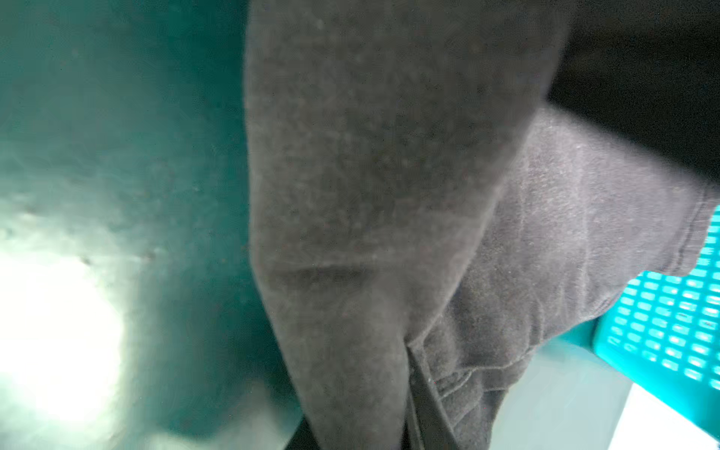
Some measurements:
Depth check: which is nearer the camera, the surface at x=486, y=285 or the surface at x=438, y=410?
surface at x=438, y=410
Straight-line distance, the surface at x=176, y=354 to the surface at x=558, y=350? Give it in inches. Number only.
11.1
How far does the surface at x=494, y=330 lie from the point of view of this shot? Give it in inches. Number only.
4.7
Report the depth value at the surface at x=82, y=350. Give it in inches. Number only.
2.5
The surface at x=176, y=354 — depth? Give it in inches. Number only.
2.9
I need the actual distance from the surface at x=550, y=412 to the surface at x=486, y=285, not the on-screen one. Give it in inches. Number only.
8.9
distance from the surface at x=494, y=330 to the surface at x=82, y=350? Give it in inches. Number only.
5.7
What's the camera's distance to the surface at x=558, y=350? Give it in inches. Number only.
8.7
